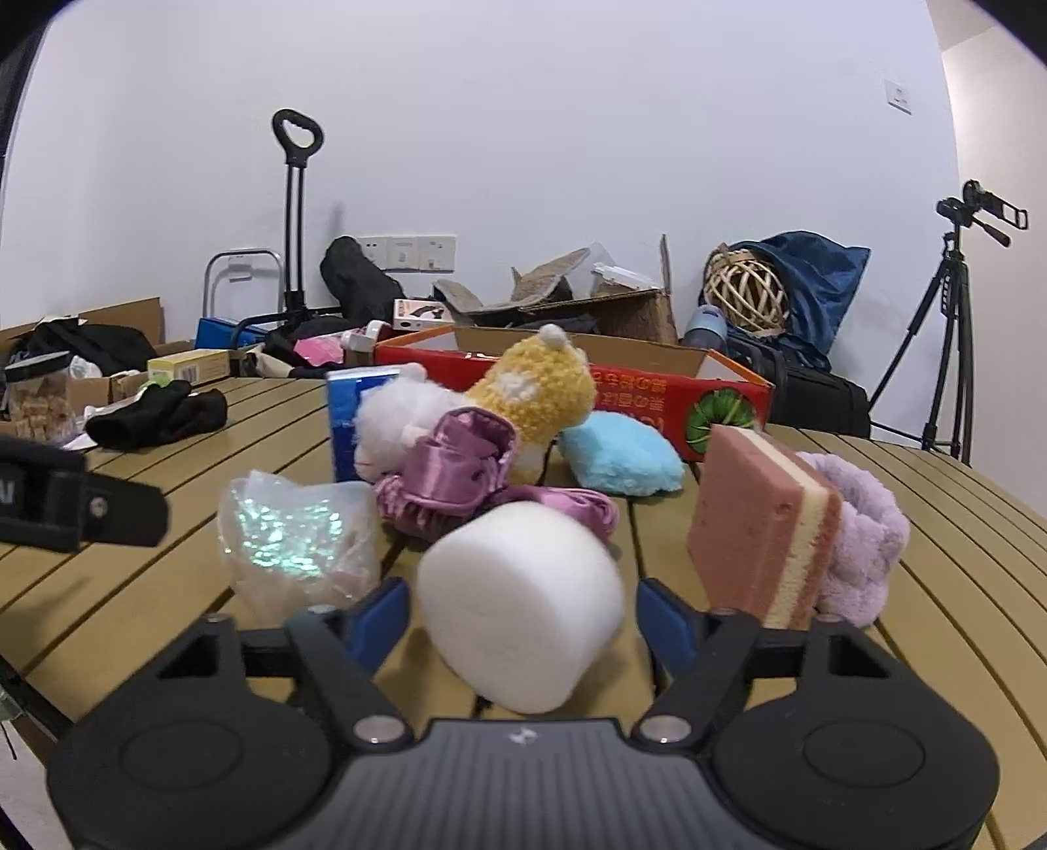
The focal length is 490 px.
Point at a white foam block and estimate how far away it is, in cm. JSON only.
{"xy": [521, 597], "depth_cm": 12.4}
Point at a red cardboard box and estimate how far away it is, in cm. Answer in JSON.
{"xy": [681, 391], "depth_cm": 36.0}
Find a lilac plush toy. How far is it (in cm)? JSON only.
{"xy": [874, 526], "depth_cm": 16.8}
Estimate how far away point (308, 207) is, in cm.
104.8
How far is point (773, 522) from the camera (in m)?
0.157
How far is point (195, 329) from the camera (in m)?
1.179
